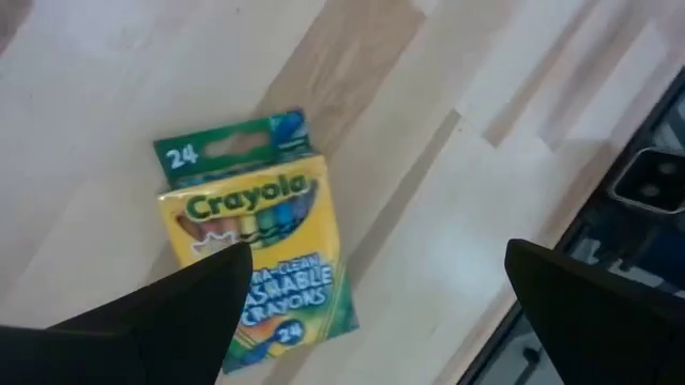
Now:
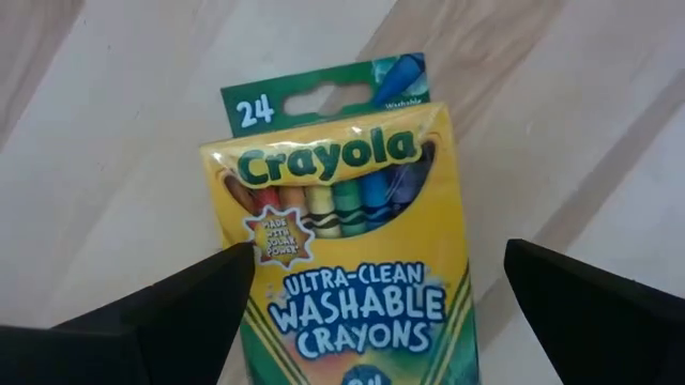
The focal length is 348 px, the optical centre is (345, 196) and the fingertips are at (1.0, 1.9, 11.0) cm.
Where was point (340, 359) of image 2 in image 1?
[272, 321]
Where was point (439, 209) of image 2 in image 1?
[320, 215]
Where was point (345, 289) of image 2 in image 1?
[270, 280]
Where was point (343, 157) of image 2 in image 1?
[262, 194]
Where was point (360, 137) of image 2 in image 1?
[271, 181]
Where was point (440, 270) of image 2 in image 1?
[328, 253]
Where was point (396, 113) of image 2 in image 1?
[293, 163]
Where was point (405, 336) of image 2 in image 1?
[311, 297]
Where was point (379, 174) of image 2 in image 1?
[285, 202]
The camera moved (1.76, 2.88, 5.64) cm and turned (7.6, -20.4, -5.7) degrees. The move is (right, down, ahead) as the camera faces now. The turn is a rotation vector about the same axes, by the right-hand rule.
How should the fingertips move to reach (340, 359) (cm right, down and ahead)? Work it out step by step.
In image 1: (272, 321)
Lens distortion: small
Corrected for the turn = (272, 321) rotated by (-7.6, 20.4, 5.7) degrees = (382, 372)
Disparity in x = 382 − 340 = 42 px
Pixels from centre = 382 − 345 = 37 px
Depth = (focal length × move right − pixels from centre × move ahead) / disparity = (348 × 1.76 − 37 × 5.64) / 42 = (612.48 − 208.68) / 42 = 403.8 / 42 = 9.6 cm
Right of the camera = (x − centre x) × depth / focal length = (340 − 345) × 9.6 / 348 = -0.1 cm
Down from the camera = (y − centre y) × depth / focal length = (359 − 196) × 9.6 / 348 = 4.5 cm
Offset = (right, down, depth) − fingertips = (-0.1, 4.5, 9.6) − (1.0, 1.9, 11.0) = (-1.1, 2.6, -1.4) cm
Between the fingers? no
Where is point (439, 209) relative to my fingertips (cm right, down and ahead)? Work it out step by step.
In image 1: (320, 215)
Lens distortion: small
Corrected for the turn = (320, 215) rotated by (-7.6, 20.4, 5.7) degrees = (443, 268)
Disparity in y = 268 − 209 = 59 px
Pixels from centre = 268 − 196 = 72 px
Depth = (focal length × move down − pixels from centre × move ahead) / disparity = (348 × 2.88 − 72 × 5.64) / 59 = (1002.24 − 406.08) / 59 = 596.16 / 59 = 10.1 cm
Right of the camera = (x − centre x) × depth / focal length = (439 − 345) × 10.1 / 348 = 2.7 cm
Down from the camera = (y − centre y) × depth / focal length = (209 − 196) × 10.1 / 348 = 0.4 cm
Offset = (right, down, depth) − fingertips = (2.7, 0.4, 10.1) − (1.0, 1.9, 11.0) = (1.7, -1.5, -0.9) cm
Between the fingers? maybe
